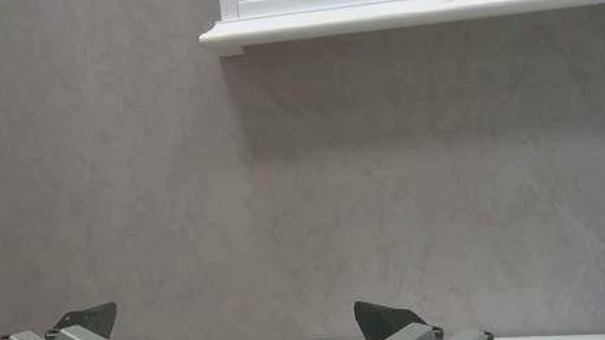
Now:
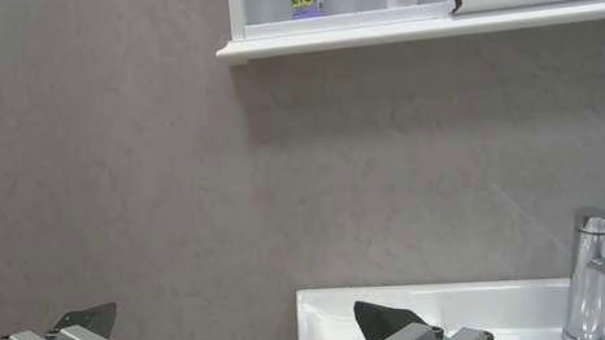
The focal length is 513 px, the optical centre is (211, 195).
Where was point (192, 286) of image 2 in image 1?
[174, 335]
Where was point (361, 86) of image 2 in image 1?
[392, 83]
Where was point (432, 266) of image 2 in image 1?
[482, 316]
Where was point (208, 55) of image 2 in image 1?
[192, 44]
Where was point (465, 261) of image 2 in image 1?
[525, 310]
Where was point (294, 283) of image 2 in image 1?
[303, 335]
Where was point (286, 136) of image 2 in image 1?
[293, 148]
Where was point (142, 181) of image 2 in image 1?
[109, 203]
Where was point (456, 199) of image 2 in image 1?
[514, 230]
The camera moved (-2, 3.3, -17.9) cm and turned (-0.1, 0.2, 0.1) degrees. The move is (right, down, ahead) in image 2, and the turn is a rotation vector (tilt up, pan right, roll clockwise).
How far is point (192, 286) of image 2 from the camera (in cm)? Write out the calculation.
Same point in image 1: (174, 335)
Lens distortion: small
Corrected for the turn = (174, 335) rotated by (0.1, -0.2, -0.1) degrees = (172, 334)
Shift in y = 334 - 286 = 48 px
Pixels from centre = 334 - 195 = 139 px
Depth = (focal length * move down - pixels from centre * move ahead) / shift = (513 * 3.3 - 139 * (-17.9)) / 48 = (1692.9 - (-2488.1)) / 48 = 4181 / 48 = 87.1 cm
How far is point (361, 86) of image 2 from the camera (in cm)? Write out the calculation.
Same point in image 1: (392, 83)
Lens distortion: small
Corrected for the turn = (392, 83) rotated by (0.1, -0.2, -0.1) degrees = (390, 82)
Shift in x = 390 - 361 = 29 px
Pixels from centre = 390 - 211 = 179 px
Depth = (focal length * move right - pixels from centre * move ahead) / shift = (513 * (-2) - 179 * (-17.9)) / 29 = (-1026 - (-3204.1)) / 29 = 2178.1 / 29 = 75.1 cm
